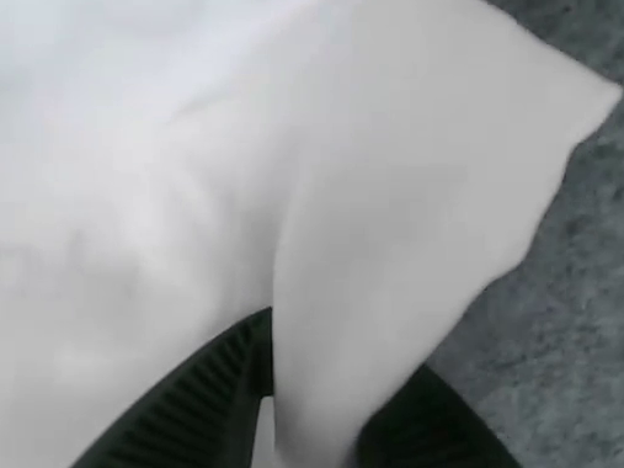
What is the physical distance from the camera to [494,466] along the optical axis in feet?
0.269

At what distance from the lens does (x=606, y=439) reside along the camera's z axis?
0.160 metres

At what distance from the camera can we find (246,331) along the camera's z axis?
0.118 meters

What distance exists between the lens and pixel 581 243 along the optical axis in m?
0.149

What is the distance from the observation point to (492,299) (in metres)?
0.150

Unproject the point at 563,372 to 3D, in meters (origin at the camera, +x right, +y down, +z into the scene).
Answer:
(0.071, 0.039, 0.155)

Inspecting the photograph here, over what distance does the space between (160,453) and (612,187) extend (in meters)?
0.129

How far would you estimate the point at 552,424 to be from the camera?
157 millimetres

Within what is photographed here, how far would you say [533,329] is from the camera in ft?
0.499

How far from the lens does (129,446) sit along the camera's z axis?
0.284ft

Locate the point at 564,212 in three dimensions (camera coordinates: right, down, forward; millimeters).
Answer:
(68, -6, 147)

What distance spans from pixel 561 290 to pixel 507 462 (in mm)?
81

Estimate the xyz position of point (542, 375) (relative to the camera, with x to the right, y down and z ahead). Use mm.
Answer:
(65, 40, 154)

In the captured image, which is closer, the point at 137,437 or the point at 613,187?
the point at 137,437

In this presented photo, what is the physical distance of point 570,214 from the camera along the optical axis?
0.147 m

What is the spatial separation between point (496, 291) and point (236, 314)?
0.070m

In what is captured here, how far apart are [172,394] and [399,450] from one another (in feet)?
0.129

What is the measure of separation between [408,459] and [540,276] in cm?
8.5

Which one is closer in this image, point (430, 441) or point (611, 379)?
point (430, 441)

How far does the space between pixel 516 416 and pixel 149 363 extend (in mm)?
101

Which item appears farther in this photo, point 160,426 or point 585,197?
point 585,197
